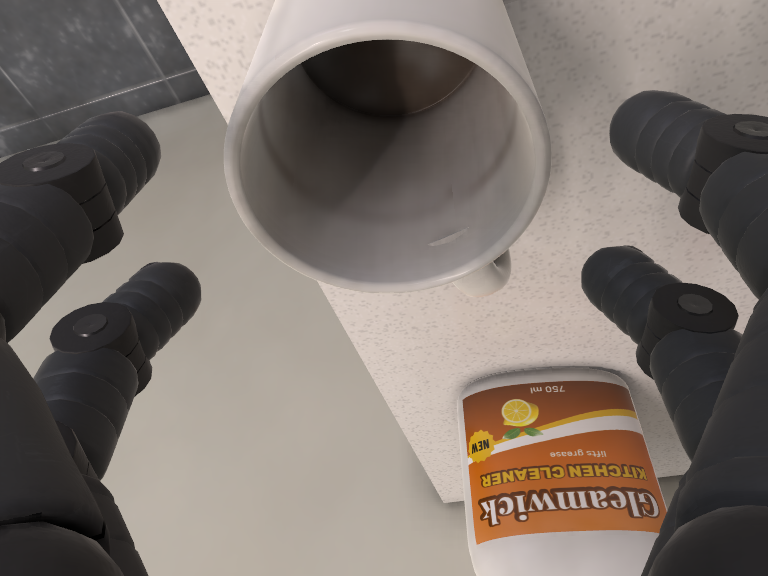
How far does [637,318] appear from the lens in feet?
0.418

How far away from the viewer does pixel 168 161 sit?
3.569ft

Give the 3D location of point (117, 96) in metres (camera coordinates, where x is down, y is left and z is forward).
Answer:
(-0.393, 0.547, 1.236)

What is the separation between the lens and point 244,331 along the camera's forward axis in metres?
0.729

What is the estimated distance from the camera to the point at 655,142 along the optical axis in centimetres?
11.1

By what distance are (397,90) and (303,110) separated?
1.56 inches

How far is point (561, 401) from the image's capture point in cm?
34.5

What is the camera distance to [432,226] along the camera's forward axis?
0.187 metres

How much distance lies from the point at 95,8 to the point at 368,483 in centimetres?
102.9

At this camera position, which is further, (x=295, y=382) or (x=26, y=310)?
(x=295, y=382)

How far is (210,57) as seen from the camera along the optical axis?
22.4cm

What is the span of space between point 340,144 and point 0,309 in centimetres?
14.7

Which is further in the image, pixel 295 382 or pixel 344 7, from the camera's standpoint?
pixel 295 382

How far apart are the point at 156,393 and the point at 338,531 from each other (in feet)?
0.994

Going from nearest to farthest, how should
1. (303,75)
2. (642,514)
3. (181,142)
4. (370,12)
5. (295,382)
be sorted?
(370,12)
(303,75)
(642,514)
(295,382)
(181,142)

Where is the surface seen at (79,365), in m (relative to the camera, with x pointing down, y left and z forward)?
(0.015, 0.058, 0.114)

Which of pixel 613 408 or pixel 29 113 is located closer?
pixel 613 408

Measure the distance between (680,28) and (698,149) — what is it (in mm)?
142

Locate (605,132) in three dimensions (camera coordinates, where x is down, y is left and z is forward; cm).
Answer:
(-6.3, -9.0, 24.6)

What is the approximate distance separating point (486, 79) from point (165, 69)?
1152 mm

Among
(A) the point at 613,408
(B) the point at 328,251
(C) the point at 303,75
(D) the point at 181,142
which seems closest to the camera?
(B) the point at 328,251

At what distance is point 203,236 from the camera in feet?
2.928

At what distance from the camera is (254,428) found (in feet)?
2.055
